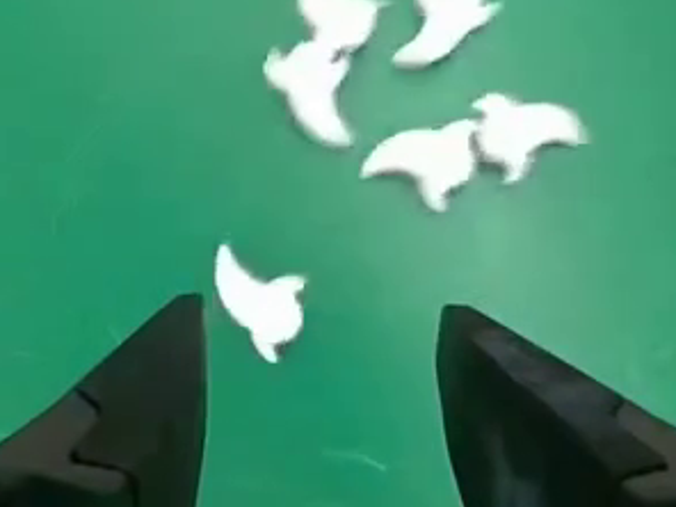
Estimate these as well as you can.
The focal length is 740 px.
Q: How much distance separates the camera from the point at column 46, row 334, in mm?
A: ~226 millimeters.
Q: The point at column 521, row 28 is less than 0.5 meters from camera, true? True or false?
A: True.
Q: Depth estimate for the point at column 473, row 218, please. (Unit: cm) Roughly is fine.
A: ~23 centimeters.
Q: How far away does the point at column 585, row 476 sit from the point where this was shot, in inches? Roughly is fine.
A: ~3 inches.
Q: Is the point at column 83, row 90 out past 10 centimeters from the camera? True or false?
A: True.
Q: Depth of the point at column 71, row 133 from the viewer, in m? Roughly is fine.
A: ~0.23 meters.
